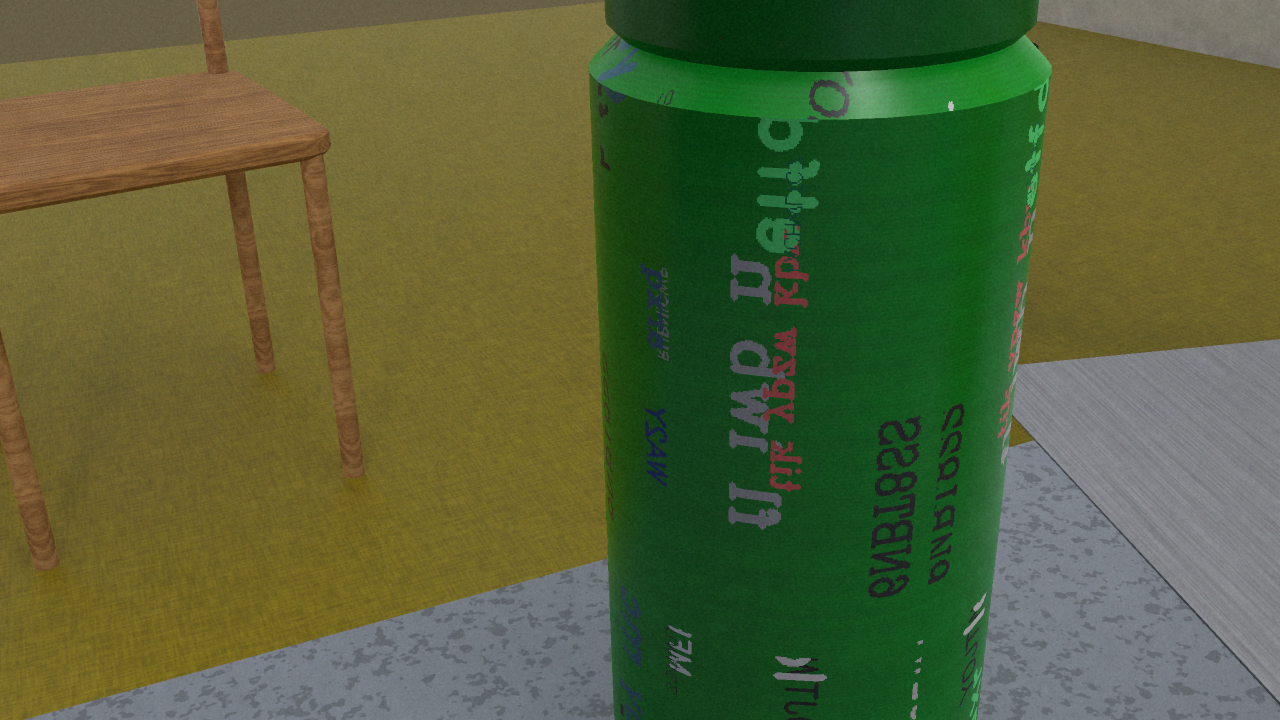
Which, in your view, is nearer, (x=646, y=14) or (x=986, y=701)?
(x=646, y=14)

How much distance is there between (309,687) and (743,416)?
13.0 cm

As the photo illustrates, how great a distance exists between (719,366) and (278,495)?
1.55 meters

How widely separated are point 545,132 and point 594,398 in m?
1.46

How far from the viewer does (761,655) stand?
20.3 cm

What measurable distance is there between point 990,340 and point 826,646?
0.05 meters

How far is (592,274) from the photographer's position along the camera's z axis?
2323mm

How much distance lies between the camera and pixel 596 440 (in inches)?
69.52

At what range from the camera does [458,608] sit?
29.0 centimetres

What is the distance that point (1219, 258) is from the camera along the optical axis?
2.33 m

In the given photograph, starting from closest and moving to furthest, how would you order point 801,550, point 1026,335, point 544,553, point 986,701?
point 801,550
point 986,701
point 544,553
point 1026,335

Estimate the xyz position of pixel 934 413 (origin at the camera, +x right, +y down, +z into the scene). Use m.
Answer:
(0.043, 0.008, 0.187)

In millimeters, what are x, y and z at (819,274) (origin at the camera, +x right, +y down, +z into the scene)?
(24, -12, 174)

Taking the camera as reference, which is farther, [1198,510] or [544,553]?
[544,553]

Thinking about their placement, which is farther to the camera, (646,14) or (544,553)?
(544,553)

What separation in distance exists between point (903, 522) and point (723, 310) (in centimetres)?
4.4

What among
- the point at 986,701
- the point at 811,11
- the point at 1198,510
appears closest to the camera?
the point at 811,11

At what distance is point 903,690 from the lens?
208mm

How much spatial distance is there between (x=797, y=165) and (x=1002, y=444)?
64 millimetres

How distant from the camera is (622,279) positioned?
193 mm

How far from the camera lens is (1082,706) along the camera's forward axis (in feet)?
0.84

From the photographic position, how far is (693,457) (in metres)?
0.19

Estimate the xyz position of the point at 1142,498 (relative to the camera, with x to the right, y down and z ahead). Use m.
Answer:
(0.126, 0.035, 0.324)
